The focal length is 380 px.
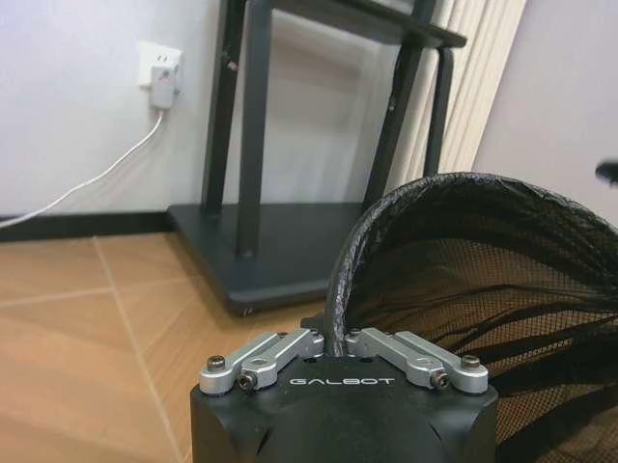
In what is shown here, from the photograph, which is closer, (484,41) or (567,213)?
(567,213)

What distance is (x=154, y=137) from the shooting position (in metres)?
0.87

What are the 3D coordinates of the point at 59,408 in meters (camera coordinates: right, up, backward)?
(-0.317, -0.216, -0.474)

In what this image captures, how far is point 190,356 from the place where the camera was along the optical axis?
0.60m

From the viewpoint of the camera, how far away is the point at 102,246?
856 mm

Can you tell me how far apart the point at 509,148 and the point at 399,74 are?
0.53 meters

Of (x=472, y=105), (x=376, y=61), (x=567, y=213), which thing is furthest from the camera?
(x=472, y=105)

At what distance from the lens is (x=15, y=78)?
2.269ft

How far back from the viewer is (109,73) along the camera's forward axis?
76.9 cm

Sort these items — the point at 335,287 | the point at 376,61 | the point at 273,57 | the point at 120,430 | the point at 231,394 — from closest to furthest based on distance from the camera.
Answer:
the point at 231,394 → the point at 335,287 → the point at 120,430 → the point at 273,57 → the point at 376,61

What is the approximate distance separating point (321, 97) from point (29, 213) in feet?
2.53

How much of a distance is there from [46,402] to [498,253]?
0.55 metres

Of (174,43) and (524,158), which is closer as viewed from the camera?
(174,43)

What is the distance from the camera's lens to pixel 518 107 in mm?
1269

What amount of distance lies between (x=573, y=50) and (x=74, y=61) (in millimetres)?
1327

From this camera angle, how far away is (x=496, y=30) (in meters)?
1.16

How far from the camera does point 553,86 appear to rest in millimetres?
1179

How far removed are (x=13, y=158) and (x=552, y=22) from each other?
148.9 centimetres

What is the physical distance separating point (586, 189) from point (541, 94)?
33.8cm

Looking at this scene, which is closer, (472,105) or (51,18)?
(51,18)

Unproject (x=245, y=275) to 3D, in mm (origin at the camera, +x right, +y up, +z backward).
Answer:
(-119, -70, -693)

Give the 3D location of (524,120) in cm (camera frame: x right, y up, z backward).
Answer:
(71.2, 39.0, -125.6)

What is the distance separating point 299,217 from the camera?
3.374 ft
